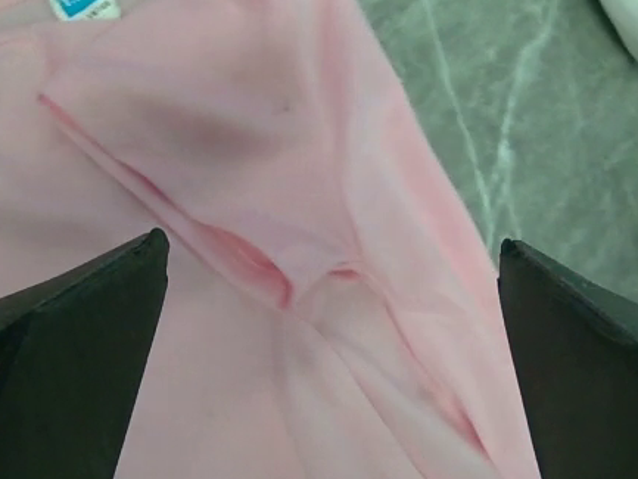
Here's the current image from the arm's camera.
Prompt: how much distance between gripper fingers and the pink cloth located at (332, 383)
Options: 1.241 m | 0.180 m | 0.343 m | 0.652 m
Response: 0.180 m

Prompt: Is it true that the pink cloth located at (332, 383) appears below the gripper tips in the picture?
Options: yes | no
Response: yes

